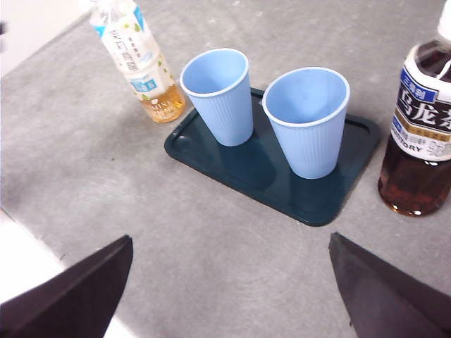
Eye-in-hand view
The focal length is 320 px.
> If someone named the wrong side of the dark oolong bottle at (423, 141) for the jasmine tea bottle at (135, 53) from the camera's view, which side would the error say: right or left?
right
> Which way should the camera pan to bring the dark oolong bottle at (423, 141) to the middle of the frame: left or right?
right
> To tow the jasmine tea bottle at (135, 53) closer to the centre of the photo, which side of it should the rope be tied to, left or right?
right
